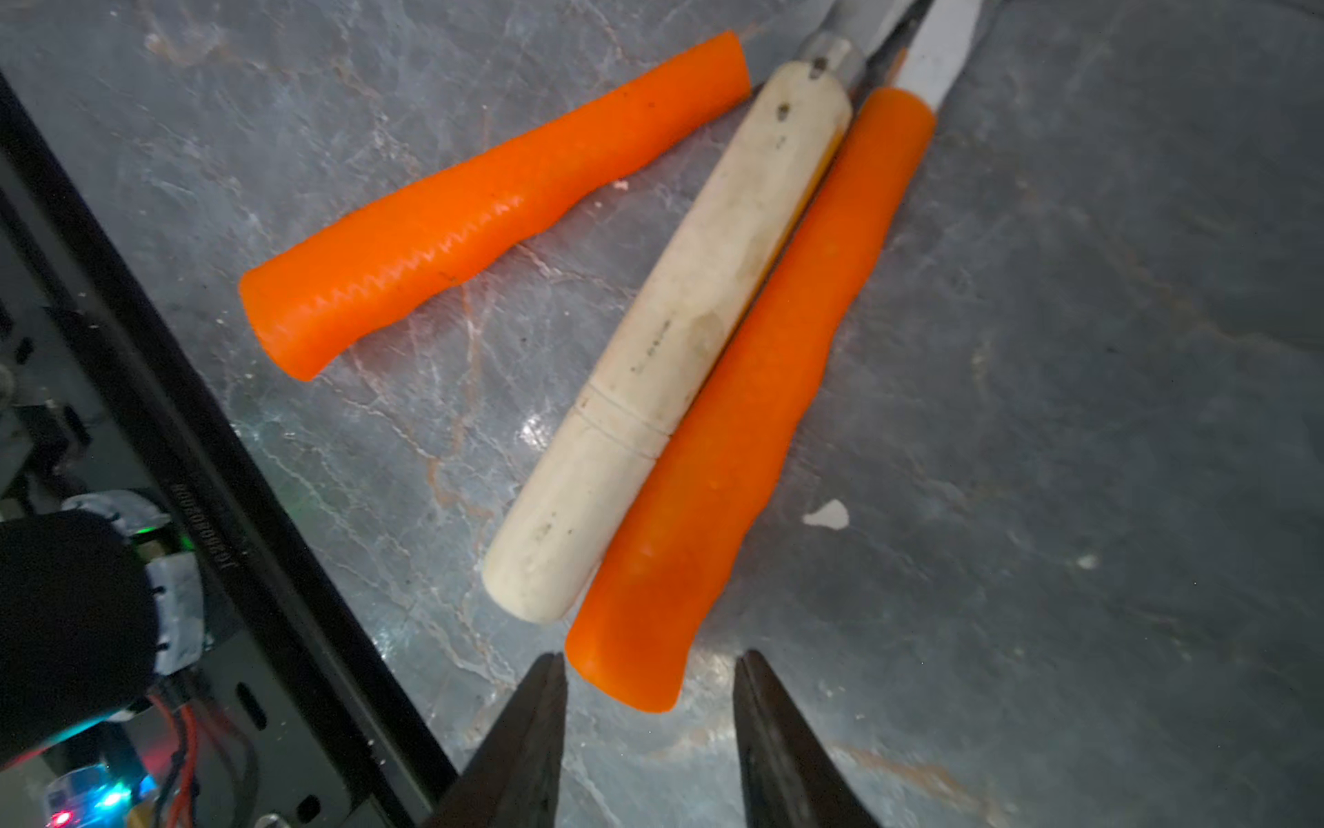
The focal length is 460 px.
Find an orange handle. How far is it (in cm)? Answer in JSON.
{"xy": [347, 283], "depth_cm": 12.4}
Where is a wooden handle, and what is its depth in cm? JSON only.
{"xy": [687, 308], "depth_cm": 9.9}
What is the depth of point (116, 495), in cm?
15.0
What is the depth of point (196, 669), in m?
0.152
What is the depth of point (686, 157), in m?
0.122
